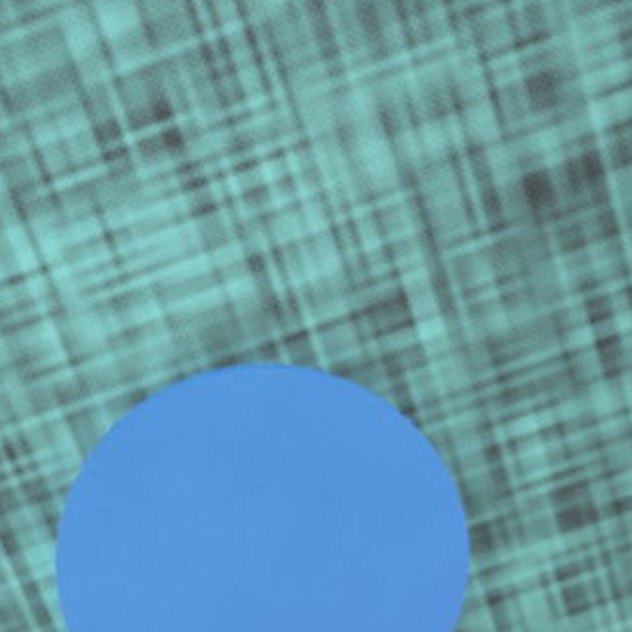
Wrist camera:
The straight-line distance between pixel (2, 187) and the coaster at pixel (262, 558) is 9.7 cm.
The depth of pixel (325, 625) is 20.5 cm.
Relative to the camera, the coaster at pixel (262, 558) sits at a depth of 20.1 cm.
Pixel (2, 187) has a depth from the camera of 18.5 cm.
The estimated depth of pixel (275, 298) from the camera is 19.6 cm.
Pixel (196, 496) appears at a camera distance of 19.7 cm.
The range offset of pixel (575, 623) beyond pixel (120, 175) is 2.9 cm.
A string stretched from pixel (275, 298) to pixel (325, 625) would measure 7.5 cm.
